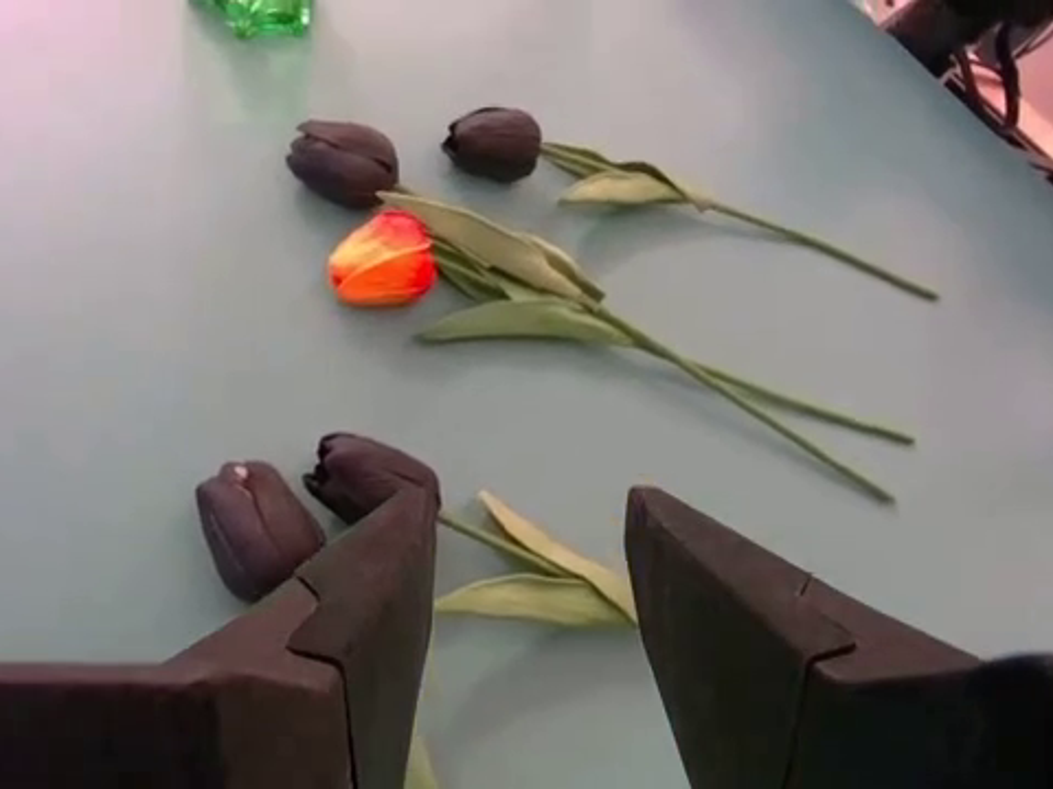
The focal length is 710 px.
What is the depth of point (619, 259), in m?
0.361
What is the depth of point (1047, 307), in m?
0.472
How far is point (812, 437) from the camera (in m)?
0.353
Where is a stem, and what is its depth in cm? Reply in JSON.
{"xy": [632, 332], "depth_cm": 33.1}
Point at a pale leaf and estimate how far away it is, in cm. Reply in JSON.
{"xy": [560, 601], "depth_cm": 25.4}
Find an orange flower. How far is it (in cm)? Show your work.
Location: (378, 261)
Edges: (330, 258), (433, 258)
Span in pixels = 433 - 330 = 103 px
True span ≈ 4.1 cm
Depth = focal length × true span / span in pixels = 710 × 4.1 / 103 = 28.3 cm
